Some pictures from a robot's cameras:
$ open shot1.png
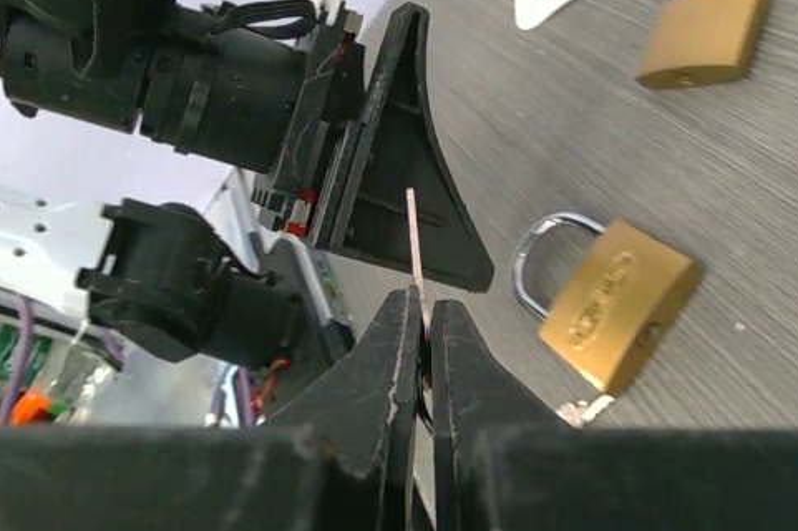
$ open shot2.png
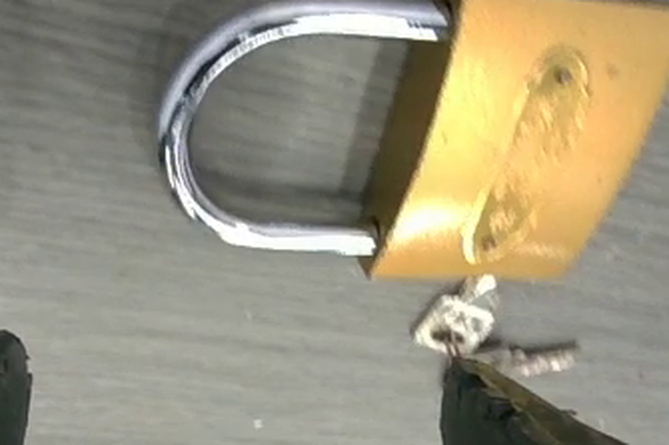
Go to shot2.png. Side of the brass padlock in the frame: right.
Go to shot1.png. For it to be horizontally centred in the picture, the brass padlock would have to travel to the left.
